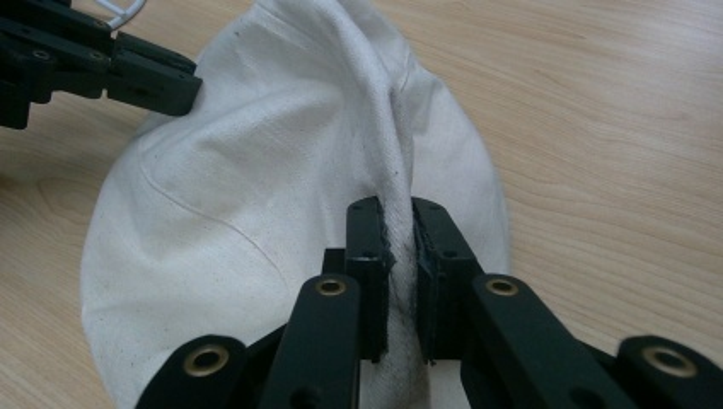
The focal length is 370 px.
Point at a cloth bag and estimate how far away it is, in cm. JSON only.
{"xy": [323, 126], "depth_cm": 16.8}
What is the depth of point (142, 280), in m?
0.167
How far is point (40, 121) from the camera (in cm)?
23.7
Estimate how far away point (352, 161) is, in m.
0.149
